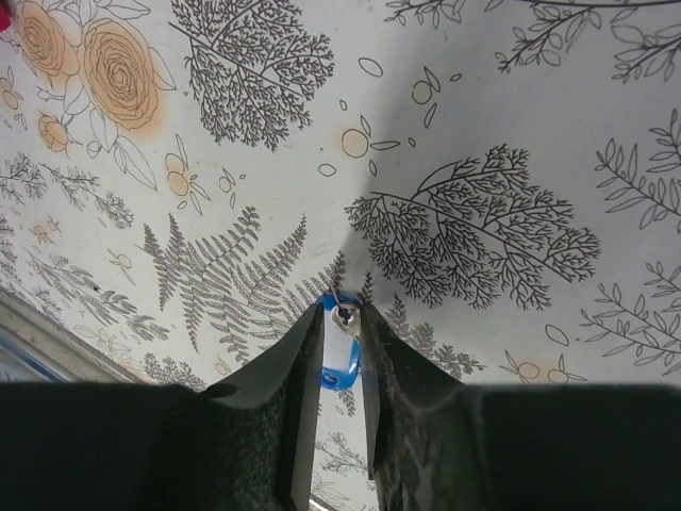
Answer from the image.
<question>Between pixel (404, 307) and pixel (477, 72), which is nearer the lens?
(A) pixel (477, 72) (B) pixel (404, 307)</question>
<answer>A</answer>
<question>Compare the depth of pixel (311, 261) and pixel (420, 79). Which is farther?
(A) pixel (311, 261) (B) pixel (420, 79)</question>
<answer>A</answer>
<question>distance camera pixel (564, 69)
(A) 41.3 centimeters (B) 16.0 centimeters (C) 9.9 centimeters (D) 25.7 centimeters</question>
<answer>C</answer>
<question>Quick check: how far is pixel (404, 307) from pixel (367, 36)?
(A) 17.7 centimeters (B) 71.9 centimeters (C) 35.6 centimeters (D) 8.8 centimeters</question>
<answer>D</answer>
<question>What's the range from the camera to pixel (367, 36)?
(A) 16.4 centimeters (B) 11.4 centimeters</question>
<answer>B</answer>
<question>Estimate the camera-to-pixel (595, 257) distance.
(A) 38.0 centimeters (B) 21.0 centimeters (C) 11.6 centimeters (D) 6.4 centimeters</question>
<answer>C</answer>
